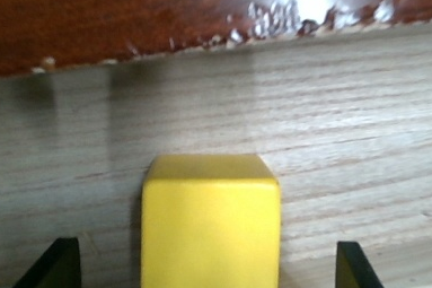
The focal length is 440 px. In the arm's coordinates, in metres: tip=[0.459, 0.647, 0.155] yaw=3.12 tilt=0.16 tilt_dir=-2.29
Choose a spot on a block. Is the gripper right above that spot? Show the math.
Block: pixel (211, 233)
Where the gripper would land: (211, 252)
Gap right in the picture ≈ 0.000 m
Gap up in the picture ≈ 0.009 m
Picture right, in the arm's axes = (cos(yaw), sin(yaw)) = (cos(3.12), sin(3.12)) = (-1.000, 0.022)
Picture up, in the arm's axes = (-sin(yaw), cos(yaw)) = (-0.022, -1.000)
Move = gap right * picture right + gap up * picture up = 0.000 * (-1.000, 0.022) + 0.009 * (-0.022, -1.000) = (0.000, -0.009) m
New position = tip + move = (0.459, 0.647) + (0.000, -0.009) = (0.459, 0.638) m
Length of the move = sqrt(0.000^2 + (-0.009)^2) = 0.009 m
Lined up (within 0.02 m)? 0.009 < 0.02, so yes
